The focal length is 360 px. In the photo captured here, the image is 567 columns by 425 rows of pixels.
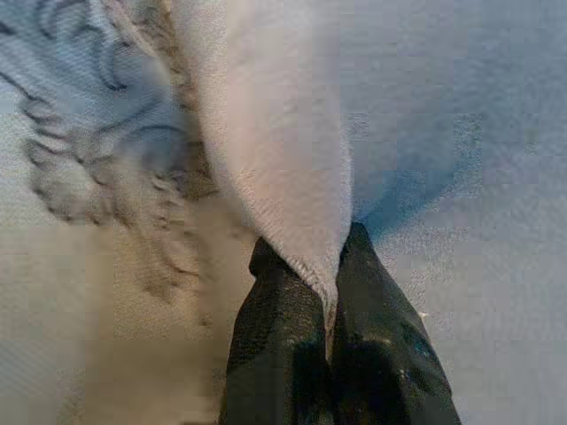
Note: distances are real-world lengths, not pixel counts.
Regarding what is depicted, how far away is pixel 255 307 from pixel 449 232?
5.5cm

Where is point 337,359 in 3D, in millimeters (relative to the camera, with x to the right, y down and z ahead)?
(8, 26, 63)

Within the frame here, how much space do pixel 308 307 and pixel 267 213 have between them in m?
0.020

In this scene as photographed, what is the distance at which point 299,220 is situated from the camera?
7.1 centimetres

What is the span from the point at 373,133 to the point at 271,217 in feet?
0.104

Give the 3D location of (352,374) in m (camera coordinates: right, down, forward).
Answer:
(0.011, 0.028, 0.062)

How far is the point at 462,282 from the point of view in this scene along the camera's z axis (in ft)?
0.298

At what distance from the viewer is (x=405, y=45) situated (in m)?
0.078

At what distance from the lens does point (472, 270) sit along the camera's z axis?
0.091 metres

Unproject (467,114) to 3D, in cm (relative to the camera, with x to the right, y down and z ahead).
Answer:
(4.1, -2.2, 8.3)

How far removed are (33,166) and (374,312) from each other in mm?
85

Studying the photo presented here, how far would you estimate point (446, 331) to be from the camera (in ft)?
0.296

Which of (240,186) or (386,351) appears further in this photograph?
(240,186)

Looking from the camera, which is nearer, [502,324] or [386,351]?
[386,351]

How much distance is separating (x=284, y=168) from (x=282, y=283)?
2.3cm

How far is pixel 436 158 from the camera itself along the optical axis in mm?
86

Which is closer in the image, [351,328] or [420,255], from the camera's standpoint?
[351,328]

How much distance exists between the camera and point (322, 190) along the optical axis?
0.072 metres

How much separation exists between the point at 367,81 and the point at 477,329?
6.6 cm

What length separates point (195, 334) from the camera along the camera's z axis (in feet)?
0.321

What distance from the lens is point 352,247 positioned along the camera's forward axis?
0.071 metres
